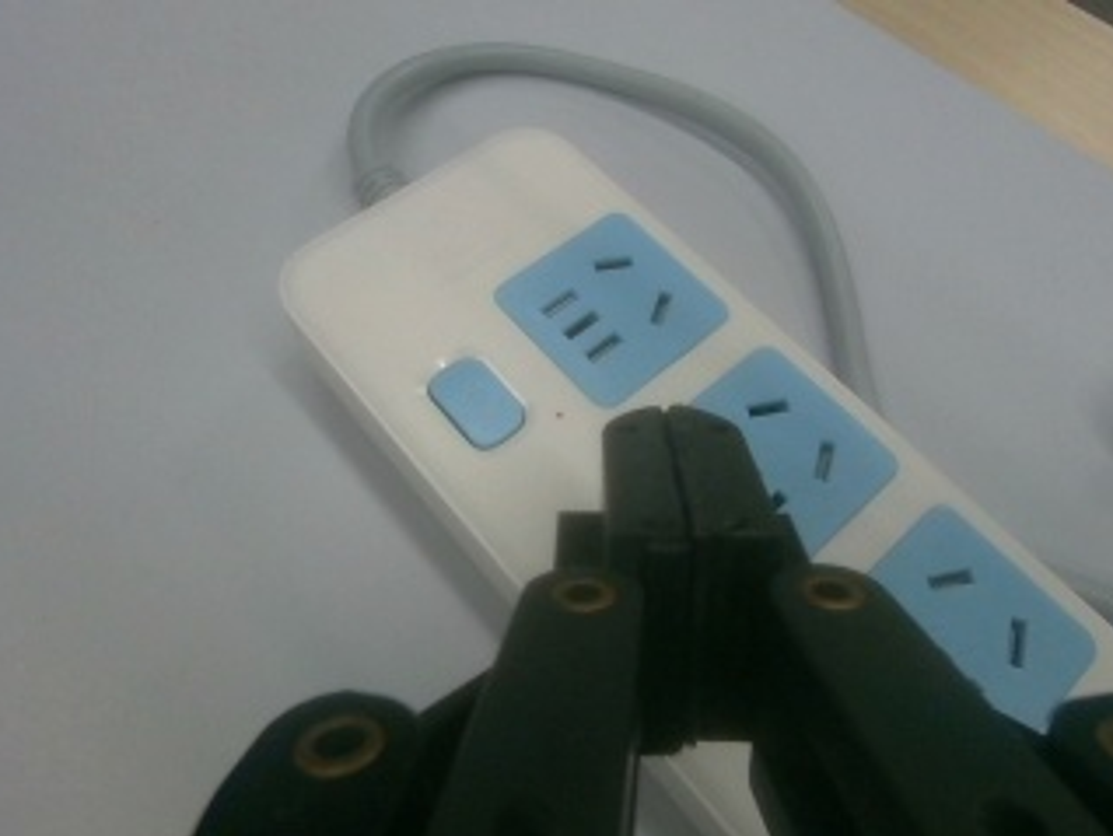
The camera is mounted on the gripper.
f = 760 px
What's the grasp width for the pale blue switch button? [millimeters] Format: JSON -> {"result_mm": 11}
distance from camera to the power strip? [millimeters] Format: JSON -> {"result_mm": 146}
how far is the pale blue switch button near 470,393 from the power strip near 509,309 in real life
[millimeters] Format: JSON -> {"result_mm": 19}
